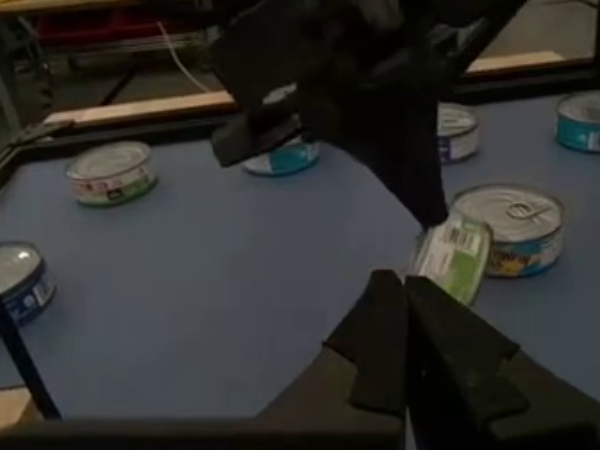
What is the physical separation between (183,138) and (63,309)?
1.028 feet

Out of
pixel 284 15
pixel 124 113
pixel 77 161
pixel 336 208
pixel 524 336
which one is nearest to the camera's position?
pixel 284 15

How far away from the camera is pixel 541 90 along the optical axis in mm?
680

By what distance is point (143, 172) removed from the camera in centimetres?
59.8

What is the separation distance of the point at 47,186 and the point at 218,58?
0.486 m

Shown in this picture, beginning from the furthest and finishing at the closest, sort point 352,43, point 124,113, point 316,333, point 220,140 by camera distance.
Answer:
point 124,113, point 316,333, point 220,140, point 352,43

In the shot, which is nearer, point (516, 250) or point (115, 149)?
point (516, 250)

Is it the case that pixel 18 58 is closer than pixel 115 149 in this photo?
No

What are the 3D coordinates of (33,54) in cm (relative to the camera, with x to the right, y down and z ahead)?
(-158.4, -102.3, 358.3)

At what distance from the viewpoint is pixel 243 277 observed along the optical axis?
0.452 meters

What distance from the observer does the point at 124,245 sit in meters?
0.521

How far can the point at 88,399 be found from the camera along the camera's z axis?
36.8 cm

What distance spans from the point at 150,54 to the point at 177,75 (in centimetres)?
30.3

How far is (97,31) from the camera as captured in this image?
11.621ft

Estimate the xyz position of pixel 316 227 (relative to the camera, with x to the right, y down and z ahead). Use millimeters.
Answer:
(16, 2, 498)

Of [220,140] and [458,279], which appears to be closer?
[458,279]

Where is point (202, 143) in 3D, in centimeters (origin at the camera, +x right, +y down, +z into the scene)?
(-11.3, -9.7, 69.7)

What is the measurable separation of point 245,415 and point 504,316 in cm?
17.3

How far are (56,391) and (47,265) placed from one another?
124mm

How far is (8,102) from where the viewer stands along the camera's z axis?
3236 mm

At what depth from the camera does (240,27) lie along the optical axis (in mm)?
226

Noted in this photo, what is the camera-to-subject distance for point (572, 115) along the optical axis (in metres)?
0.546

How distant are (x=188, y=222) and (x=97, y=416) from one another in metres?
0.217
